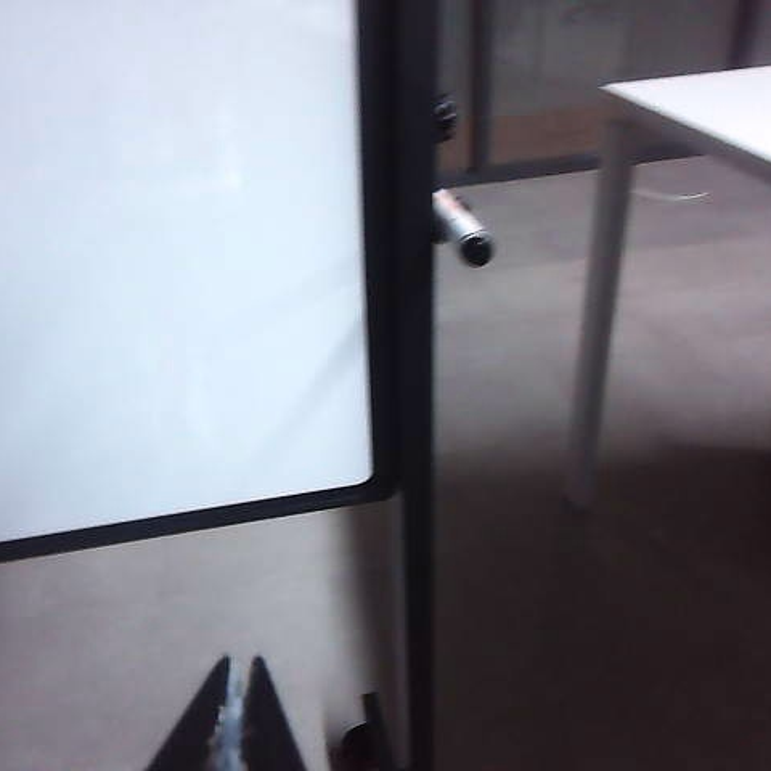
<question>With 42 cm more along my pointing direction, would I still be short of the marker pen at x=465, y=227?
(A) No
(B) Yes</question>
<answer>A</answer>
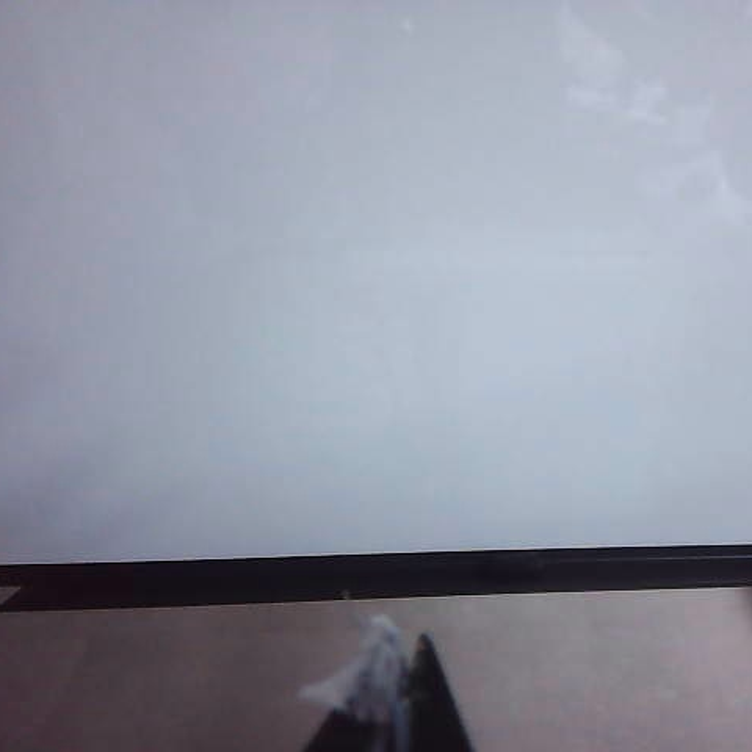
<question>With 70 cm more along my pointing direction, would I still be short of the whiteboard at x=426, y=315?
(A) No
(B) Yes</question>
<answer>A</answer>
